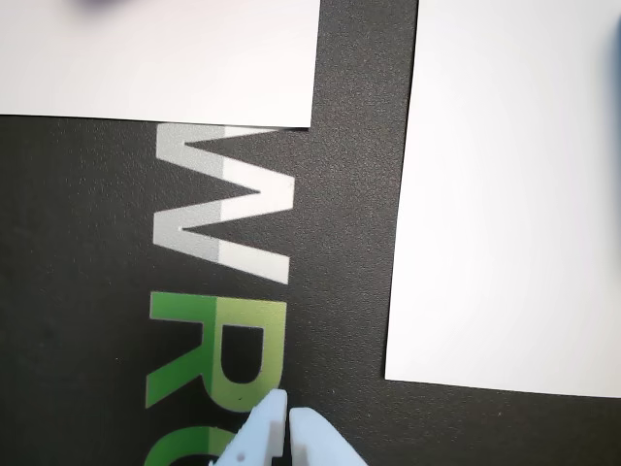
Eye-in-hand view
How far into the scene is the green lettering, counting from the camera? Reply in plain English. (Use 'null' if it's out of view.)
The camera is separated from the green lettering by 4.6 inches.
What depth would a depth sensor at the camera report for pixel (279, 295)? Reply in plain English.
Judging by eye, pixel (279, 295) is 4.5 inches from the camera.
